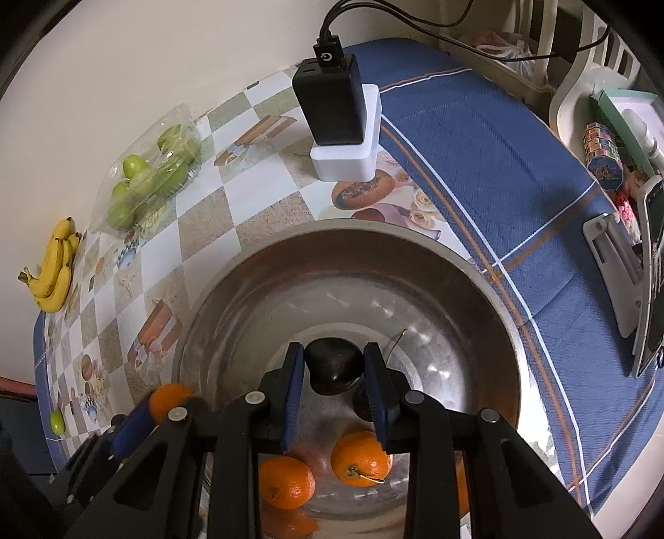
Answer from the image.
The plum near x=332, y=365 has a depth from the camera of 11 centimeters.
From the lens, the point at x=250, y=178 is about 23 centimeters away.
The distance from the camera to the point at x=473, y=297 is 13 centimeters.
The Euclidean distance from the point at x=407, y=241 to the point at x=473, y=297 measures 5 centimeters.
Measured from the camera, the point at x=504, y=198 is 16 centimeters away.
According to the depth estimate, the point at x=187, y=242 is 23 centimeters from the camera.
